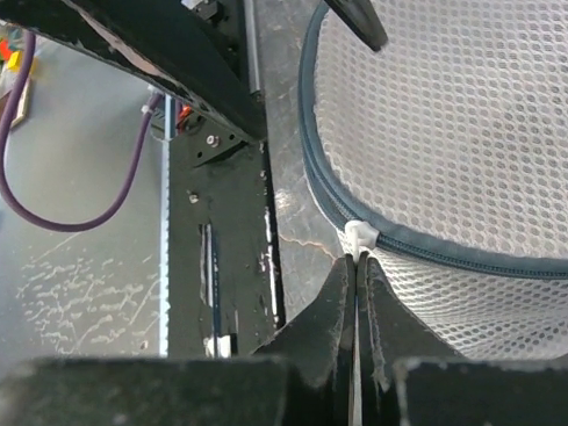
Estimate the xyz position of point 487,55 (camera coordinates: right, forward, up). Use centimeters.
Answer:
(6.8, 16.0, 5.3)

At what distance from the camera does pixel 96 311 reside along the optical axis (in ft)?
1.685

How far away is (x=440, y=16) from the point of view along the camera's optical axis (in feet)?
0.561

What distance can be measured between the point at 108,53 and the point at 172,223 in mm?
341

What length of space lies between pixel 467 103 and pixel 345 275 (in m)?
0.076

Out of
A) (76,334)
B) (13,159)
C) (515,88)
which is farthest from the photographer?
(13,159)

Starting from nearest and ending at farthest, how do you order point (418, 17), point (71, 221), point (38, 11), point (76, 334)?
1. point (38, 11)
2. point (418, 17)
3. point (76, 334)
4. point (71, 221)

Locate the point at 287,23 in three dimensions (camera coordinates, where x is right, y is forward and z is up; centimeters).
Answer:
(0.5, 46.1, 17.3)

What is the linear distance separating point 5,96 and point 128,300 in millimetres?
514

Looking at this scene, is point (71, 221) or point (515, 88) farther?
point (71, 221)

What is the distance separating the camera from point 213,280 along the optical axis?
420mm

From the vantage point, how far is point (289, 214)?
391mm

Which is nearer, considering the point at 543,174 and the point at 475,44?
the point at 543,174

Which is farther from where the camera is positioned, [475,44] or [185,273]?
[185,273]

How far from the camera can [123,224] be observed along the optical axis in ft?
1.741

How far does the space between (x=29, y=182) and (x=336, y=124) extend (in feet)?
2.093

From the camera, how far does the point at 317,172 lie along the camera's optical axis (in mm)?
156

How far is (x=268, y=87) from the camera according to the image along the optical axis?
17.81 inches

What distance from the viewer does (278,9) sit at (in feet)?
1.567

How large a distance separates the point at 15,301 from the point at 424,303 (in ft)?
1.918

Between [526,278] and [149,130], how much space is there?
48.0 cm

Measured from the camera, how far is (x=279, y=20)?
18.55 inches

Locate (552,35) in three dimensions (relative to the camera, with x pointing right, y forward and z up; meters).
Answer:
(0.089, 0.154, 0.059)
